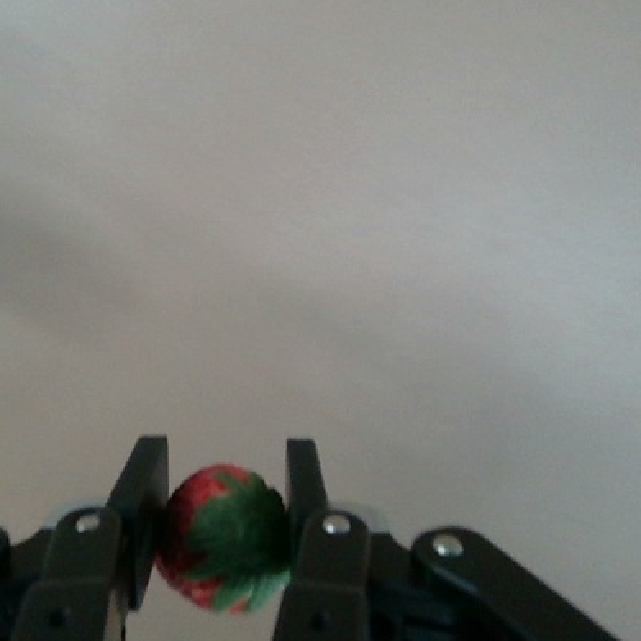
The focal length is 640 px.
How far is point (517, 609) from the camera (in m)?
0.094
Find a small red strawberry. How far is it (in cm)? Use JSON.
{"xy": [225, 536], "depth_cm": 13.4}
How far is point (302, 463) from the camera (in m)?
0.144
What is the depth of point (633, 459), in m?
0.341
